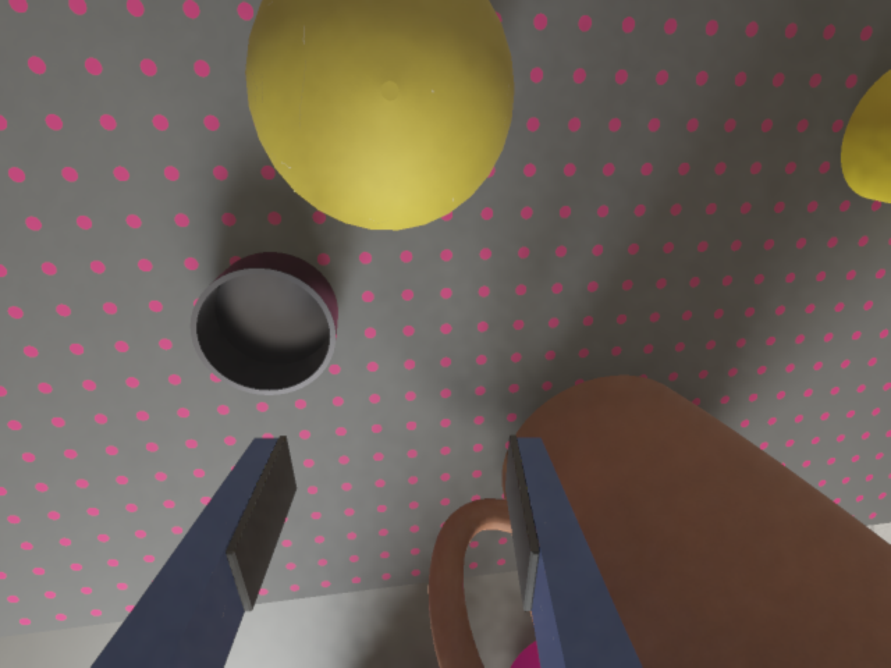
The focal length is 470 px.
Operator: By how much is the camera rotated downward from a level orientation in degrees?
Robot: 65
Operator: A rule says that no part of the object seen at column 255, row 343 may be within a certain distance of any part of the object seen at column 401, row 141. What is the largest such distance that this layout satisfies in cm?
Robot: 2.2
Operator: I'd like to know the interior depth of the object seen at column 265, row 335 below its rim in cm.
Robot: 1.7
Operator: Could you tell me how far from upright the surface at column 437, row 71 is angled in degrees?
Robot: 69
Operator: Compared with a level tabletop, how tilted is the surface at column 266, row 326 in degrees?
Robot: 0
